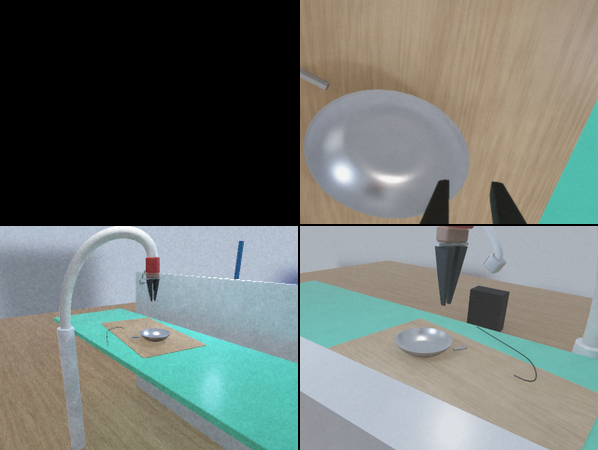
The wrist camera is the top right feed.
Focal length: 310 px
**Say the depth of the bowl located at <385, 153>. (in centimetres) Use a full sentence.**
The bowl located at <385, 153> sits 31.8 cm from the camera.

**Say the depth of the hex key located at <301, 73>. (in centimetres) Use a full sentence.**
The hex key located at <301, 73> sits 26.8 cm from the camera.

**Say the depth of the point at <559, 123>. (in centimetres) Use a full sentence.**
The point at <559, 123> sits 30.7 cm from the camera.

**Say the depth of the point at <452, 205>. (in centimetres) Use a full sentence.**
The point at <452, 205> sits 36.5 cm from the camera.

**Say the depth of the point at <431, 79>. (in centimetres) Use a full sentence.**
The point at <431, 79> sits 28.1 cm from the camera.

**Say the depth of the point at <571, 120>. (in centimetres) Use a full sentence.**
The point at <571, 120> sits 30.5 cm from the camera.

